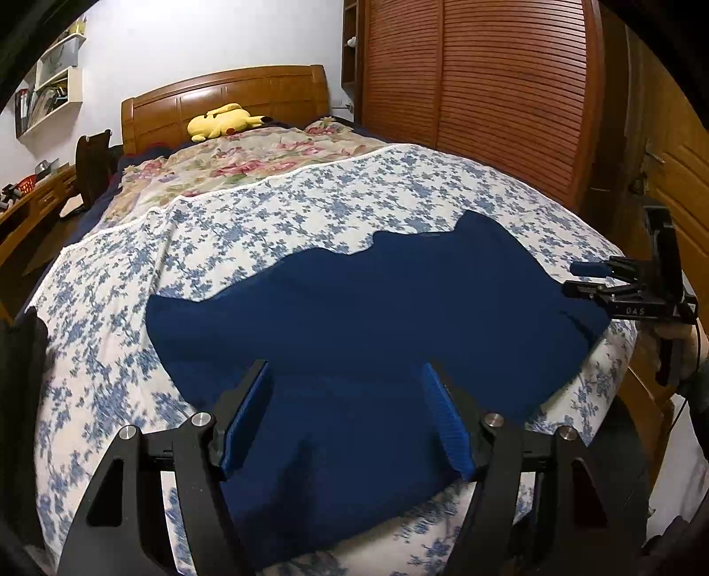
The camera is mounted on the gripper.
Input: Say which is more distant from the camera: point (208, 400) or point (371, 520). Use a full sentence.
Output: As for point (208, 400) and point (371, 520), the farther away is point (208, 400).
Input: What's the z-distance of point (283, 389) from the camera? Roughly is fine. Use a full sentence.
Output: In camera coordinates, point (283, 389) has a depth of 0.21 metres.
Input: Need depth of point (428, 126) from the camera. Roughly is fine. Use a full sentence.
Output: Seen from the camera, point (428, 126) lies at a depth of 1.01 metres.
Input: How far is point (369, 75) away from point (428, 126)? Roughly is fine. Use a full sentence.
Output: The estimated distance from point (428, 126) to point (369, 75) is 0.63 metres.
Input: What's the front-to-back distance from point (477, 511) to point (310, 163), relative to the camera? Roughly is fine. Use a full sentence.
Output: Taking point (477, 511) as the reference, point (310, 163) is farther away by 0.76 metres.
Input: What's the depth to point (369, 75)? Roughly is fine. Use a full sentence.
Output: From where the picture was taken, point (369, 75) is about 1.21 metres away.
